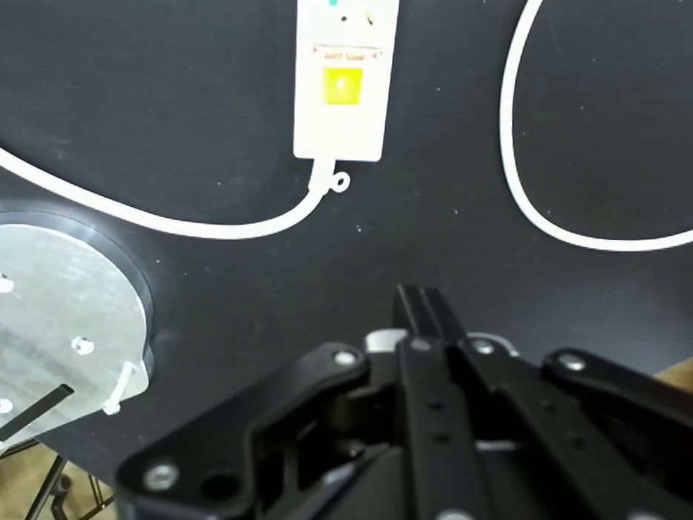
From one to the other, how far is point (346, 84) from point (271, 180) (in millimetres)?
91

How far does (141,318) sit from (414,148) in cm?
22.3

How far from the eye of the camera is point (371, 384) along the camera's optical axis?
0.401 ft

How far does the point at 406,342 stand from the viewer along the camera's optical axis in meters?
0.129

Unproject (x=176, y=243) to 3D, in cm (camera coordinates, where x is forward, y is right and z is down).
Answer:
(37.4, -11.9, -1.1)

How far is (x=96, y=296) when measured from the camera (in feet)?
1.222

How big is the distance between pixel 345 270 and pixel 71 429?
287 millimetres

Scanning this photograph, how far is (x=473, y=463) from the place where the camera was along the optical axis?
0.083 metres

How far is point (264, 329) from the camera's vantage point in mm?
415

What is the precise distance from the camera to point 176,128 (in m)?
0.333

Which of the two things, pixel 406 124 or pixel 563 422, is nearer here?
pixel 563 422

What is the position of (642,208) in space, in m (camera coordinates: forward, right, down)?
(0.372, 0.195, -0.034)

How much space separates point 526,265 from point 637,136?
0.349 feet

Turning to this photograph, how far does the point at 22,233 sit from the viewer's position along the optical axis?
0.345 m

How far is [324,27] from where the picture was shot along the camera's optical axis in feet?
0.898

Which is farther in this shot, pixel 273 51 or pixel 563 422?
pixel 273 51

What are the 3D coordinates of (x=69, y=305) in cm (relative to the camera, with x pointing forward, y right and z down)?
(37.5, -19.5, 3.2)

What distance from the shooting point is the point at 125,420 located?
461 millimetres

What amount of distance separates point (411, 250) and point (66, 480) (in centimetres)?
155.1

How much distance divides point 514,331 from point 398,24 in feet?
0.792

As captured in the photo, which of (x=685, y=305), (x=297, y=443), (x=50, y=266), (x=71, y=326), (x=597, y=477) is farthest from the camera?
(x=685, y=305)

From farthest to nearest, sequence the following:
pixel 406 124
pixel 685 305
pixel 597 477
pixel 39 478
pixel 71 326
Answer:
pixel 39 478 → pixel 685 305 → pixel 71 326 → pixel 406 124 → pixel 597 477

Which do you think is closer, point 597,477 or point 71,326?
point 597,477
